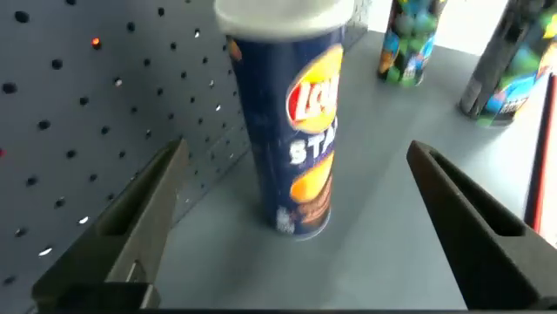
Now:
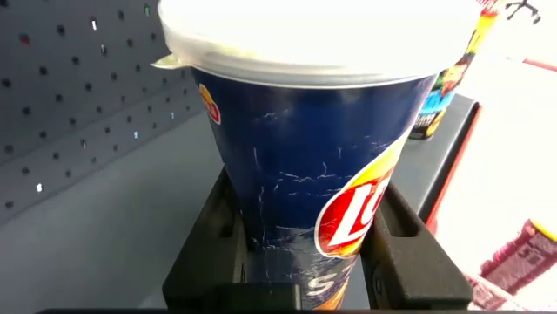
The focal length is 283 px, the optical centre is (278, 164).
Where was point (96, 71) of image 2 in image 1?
[204, 107]
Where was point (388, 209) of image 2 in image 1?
on the gripper
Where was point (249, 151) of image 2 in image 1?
on the gripper
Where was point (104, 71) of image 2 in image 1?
[210, 104]
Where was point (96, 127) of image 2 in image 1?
[204, 158]
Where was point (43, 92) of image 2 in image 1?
[168, 136]
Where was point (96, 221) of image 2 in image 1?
[226, 249]
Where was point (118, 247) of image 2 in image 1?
[257, 271]
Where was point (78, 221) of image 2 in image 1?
[210, 251]
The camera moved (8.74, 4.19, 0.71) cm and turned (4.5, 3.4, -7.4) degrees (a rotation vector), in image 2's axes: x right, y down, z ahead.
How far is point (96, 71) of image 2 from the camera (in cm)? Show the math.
Match in image 1: (204, 107)
Lens distortion: small
Without the rotation = (204, 107) rotated by (-4.5, -3.4, 7.4) degrees = (194, 119)
Parallax in x = 194 - 96 = 98 px
Pixels from centre = 194 - 278 = -84 px
Depth = (focal length · move right - pixels from centre · move ahead) / parallax = (283 · 8.74 - (-84) · 0.71) / 98 = (2473.42 - (-59.64)) / 98 = 2533.06 / 98 = 25.8 cm
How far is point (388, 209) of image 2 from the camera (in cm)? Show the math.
Match in image 1: it moves with the camera, so can't triangulate
Estimated depth ≈ 9.1 cm
